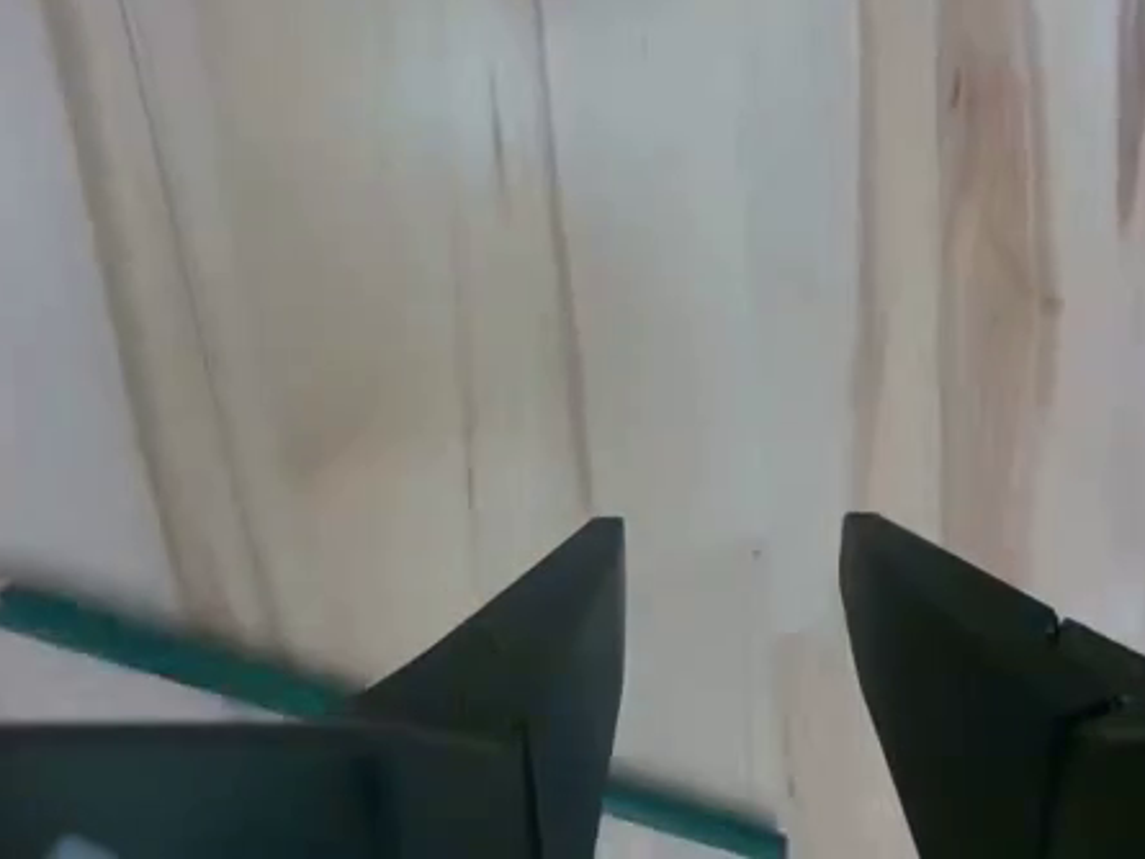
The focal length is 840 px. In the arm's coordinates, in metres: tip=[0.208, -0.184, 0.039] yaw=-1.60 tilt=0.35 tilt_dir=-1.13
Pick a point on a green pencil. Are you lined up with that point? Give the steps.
Green pencil: pixel (55, 618)
Going straight down, the gripper lands at: (620, 439)
Offset right in the image ≈ -0.096 m
Offset up in the image ≈ -0.023 m
Image right, in the arm's axes = (cos(yaw), sin(yaw)) = (cos(-1.60), sin(-1.60)) = (-0.029, -1.000)
Image up, in the arm's axes = (-sin(yaw), cos(yaw)) = (1.000, -0.029)
Move = offset right × image right + offset up × image up = -0.096 × (-0.029, -1.000) + (-0.023) × (1.000, -0.029) = (-0.020, 0.097) m
New position = tip + move = (0.208, -0.184) + (-0.020, 0.097) = (0.188, -0.087) m
Length of the move = √((-0.020)² + 0.097²) = 0.099 m
Lined up (within 0.02 m)? 0.099 ≥ 0.02, so no
